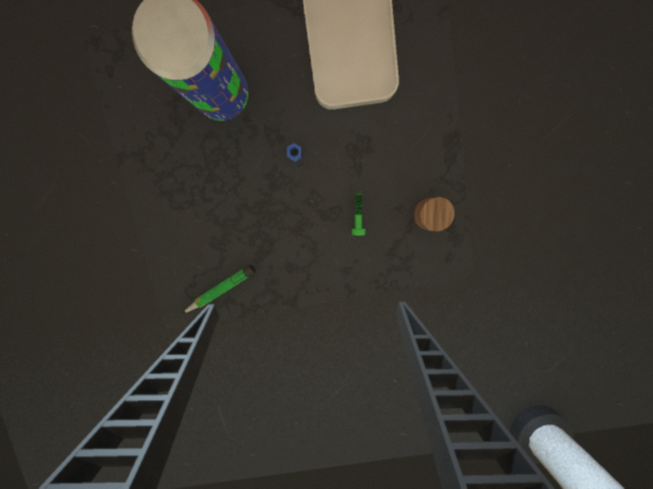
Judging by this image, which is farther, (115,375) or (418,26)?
(115,375)

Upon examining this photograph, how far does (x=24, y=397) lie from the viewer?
1.243 ft

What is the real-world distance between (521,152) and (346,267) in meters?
0.297

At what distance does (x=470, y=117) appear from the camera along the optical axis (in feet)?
1.100

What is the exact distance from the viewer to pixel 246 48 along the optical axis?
318 millimetres

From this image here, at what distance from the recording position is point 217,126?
33.0cm

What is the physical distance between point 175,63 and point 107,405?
497mm

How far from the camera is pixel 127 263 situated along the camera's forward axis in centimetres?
35.4

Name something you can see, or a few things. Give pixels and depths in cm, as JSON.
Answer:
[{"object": "nut", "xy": [290, 148], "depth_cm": 32.9}, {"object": "can", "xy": [190, 56], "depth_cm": 21.9}, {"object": "bolt", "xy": [358, 217], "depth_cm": 33.6}, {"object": "marker", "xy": [221, 288], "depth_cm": 34.6}, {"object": "tray", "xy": [352, 51], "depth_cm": 31.8}, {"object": "cylinder", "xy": [433, 214], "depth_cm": 32.7}]

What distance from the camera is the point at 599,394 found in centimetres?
39.7

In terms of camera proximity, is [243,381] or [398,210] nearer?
[398,210]

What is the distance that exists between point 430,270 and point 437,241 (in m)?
0.045

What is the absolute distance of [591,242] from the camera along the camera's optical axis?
362 mm

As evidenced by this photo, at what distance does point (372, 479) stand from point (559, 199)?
1601mm

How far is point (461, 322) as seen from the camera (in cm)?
37.6

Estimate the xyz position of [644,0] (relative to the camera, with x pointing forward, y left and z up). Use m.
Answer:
(0.320, -0.420, 0.323)

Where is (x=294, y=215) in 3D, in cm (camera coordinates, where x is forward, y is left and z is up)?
(34.8, 4.6, 4.1)

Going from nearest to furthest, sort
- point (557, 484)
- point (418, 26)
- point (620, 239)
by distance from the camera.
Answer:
1. point (418, 26)
2. point (620, 239)
3. point (557, 484)
